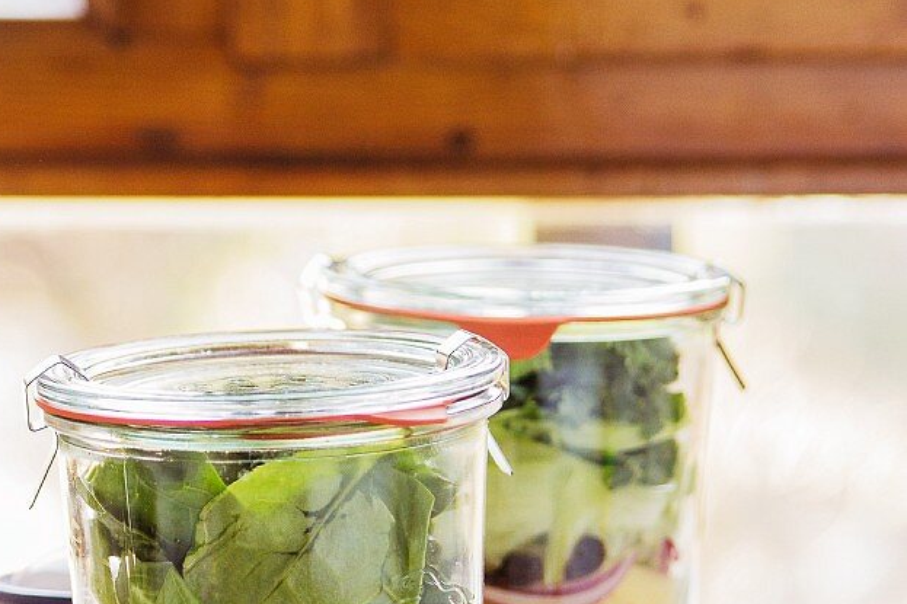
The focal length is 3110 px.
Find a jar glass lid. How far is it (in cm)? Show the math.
Position in the image: (274, 380)
Opposite edges: (31, 386), (505, 376)
Apparent size = √((505 − 31)² + (386 − 376)²) = 474 px
Actual size ≈ 11.0 cm
Distance = focal length × actual size ÷ apparent size = 3110 × 11.0 ÷ 474 = 72.2 cm
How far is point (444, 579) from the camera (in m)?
0.709
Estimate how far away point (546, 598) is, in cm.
79.7
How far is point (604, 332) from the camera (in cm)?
78.8
